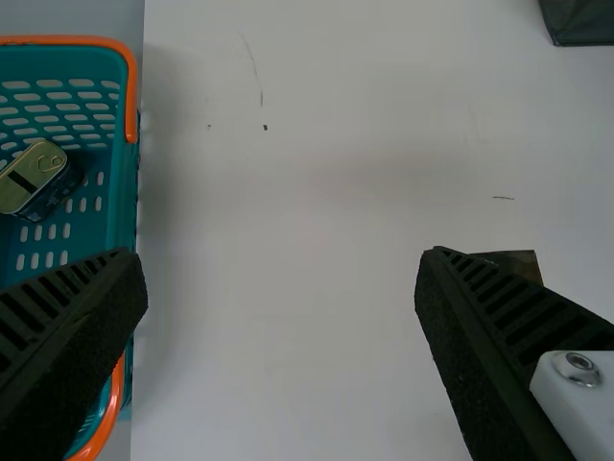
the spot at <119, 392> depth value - 24.8 centimetres
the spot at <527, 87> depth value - 43.1 centimetres
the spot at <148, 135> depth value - 38.2 centimetres
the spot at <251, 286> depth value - 34.3 centimetres
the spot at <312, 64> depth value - 42.0 centimetres
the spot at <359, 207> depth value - 37.3 centimetres
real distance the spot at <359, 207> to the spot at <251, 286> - 12.9 centimetres
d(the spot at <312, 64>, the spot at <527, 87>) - 25.1 centimetres
